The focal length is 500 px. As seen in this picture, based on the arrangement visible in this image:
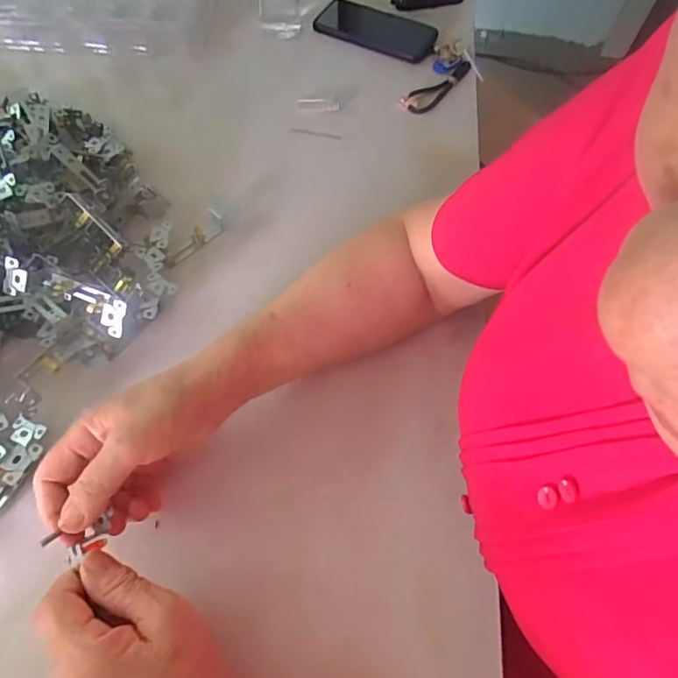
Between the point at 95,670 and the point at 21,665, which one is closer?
the point at 95,670

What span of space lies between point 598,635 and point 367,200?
0.46 meters

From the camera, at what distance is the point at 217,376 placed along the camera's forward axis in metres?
0.35

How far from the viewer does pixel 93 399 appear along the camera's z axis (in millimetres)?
423

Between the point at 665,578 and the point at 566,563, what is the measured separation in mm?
48

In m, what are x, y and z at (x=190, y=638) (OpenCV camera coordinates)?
(-0.088, 0.177, 0.295)

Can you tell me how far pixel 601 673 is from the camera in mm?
239

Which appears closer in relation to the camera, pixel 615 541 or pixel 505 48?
pixel 615 541

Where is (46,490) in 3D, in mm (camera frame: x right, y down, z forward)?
(-189, 99, 324)

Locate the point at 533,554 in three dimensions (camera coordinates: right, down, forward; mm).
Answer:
(105, 117, 271)

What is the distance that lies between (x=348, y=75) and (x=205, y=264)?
1.146 feet

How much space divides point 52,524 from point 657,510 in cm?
34.1

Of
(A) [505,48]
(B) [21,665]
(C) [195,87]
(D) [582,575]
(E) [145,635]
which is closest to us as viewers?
(D) [582,575]

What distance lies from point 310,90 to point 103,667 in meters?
0.62

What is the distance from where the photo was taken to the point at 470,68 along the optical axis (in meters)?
0.68

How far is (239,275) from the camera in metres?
0.54

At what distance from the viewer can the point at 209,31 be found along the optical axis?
0.68 meters

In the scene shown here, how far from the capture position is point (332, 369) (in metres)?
0.43

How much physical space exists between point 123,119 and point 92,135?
90mm

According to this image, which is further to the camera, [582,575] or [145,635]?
[145,635]

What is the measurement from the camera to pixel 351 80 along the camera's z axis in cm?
66.1

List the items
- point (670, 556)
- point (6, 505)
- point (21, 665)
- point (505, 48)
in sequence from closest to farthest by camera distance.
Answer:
point (670, 556) < point (21, 665) < point (6, 505) < point (505, 48)

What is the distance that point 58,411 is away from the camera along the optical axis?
406 mm
